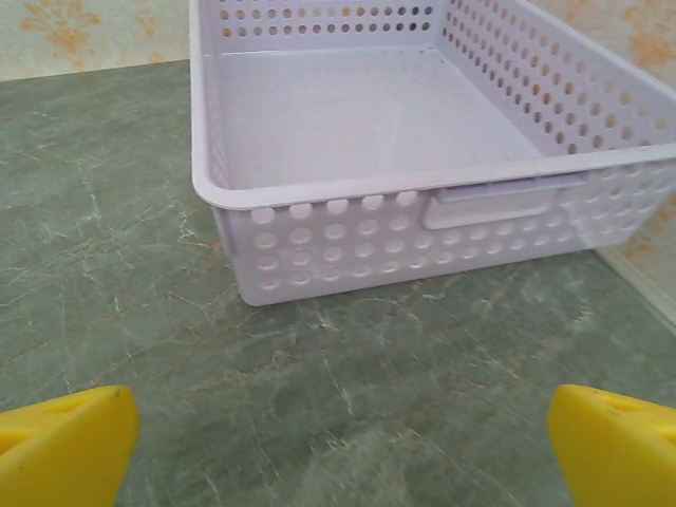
required gripper move to reach the lilac perforated plastic basket seen at [349, 238]	Right by 0.002m / up by 0.002m / forward by 0.087m
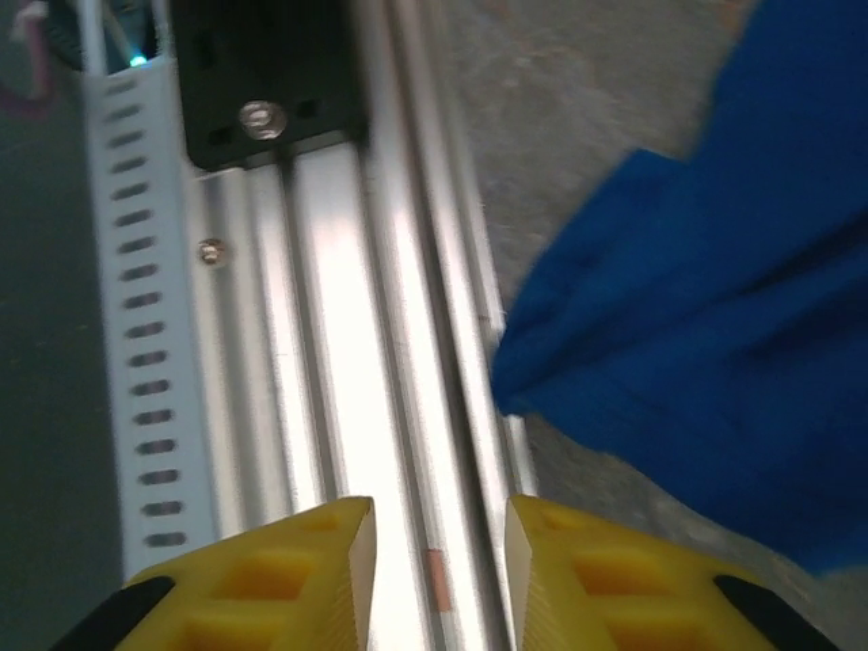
required gripper move to reach the t-shirt seen at [692, 299]	Right by 0.070m / up by 0.013m / forward by 0.067m
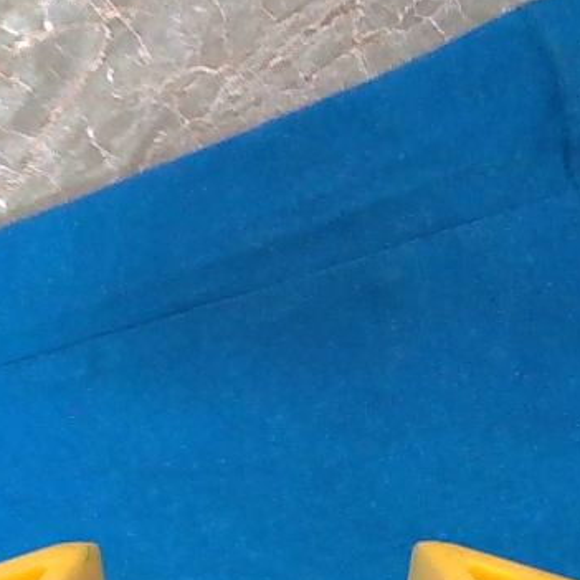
required gripper move to reach the flat shirt seen at [263, 352]	Right by 0.002m / up by 0.006m / forward by 0.057m
